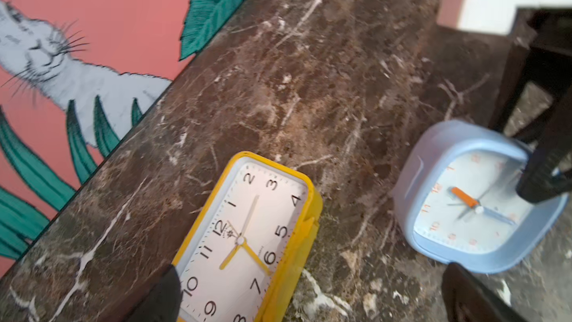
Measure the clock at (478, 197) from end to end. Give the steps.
Real size: about 9.1 cm
Edges: (446, 262), (508, 137)
Size in pixels = sqrt((508 - 446)^2 + (262 - 137)^2) = 140 px
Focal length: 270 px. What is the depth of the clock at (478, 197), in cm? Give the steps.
Distance = focal length * real size / size in pixels = 270 * 9.1 / 140 = 17.6 cm
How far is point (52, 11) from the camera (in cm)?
31.2
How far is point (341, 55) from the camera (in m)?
0.37
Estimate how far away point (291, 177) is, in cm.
26.4
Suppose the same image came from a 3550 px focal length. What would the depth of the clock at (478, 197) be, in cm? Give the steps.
Distance = focal length * real size / size in pixels = 3550 * 9.1 / 140 = 230.8 cm
